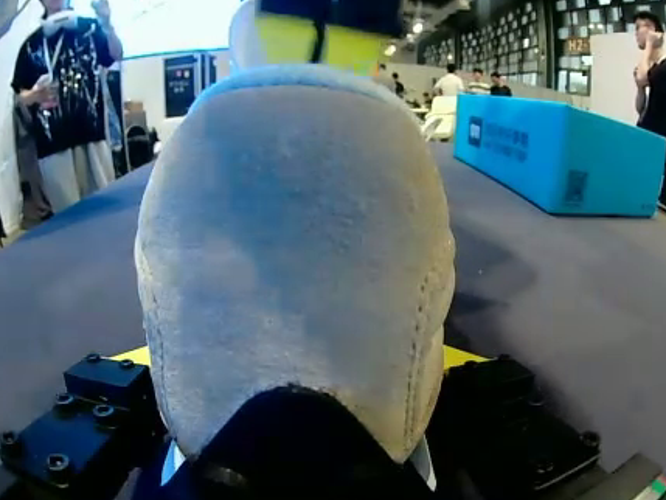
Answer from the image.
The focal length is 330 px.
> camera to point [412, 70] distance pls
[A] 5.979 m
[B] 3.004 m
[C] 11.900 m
A
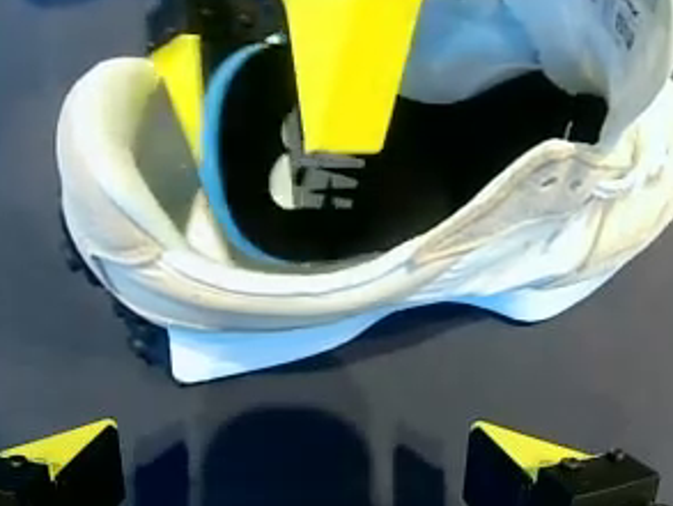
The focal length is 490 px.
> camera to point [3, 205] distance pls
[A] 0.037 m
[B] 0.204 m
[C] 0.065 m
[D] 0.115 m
B
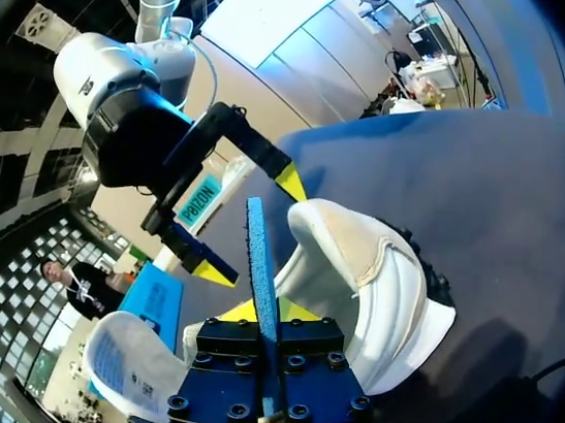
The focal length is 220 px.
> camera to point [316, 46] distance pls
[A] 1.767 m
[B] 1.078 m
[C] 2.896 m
A
